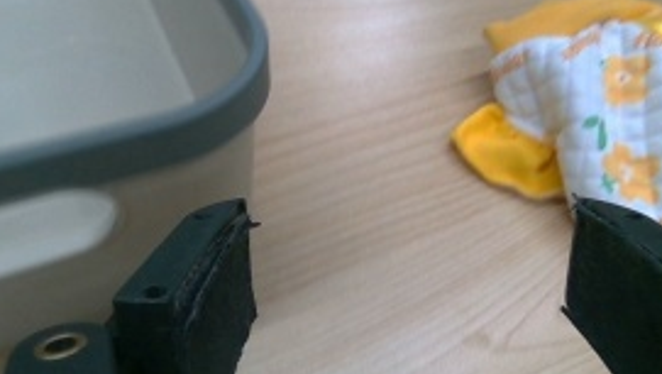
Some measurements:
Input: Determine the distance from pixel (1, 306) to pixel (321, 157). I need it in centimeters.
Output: approx 13.8 cm
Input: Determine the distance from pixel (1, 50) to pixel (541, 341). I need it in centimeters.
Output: approx 29.1 cm
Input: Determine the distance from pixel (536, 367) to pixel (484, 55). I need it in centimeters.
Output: approx 19.1 cm
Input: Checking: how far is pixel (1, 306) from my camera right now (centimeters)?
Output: That's 16.2 cm.
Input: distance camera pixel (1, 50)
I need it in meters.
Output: It's 0.279 m away.
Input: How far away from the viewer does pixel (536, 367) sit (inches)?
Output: Around 7.5 in.
